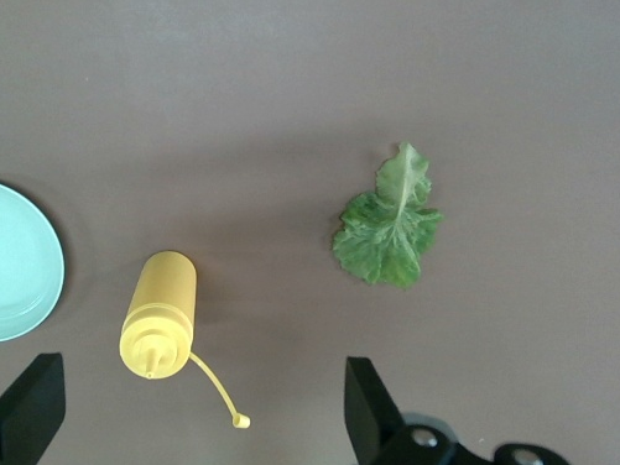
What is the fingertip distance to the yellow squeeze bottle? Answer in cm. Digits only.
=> 25.5
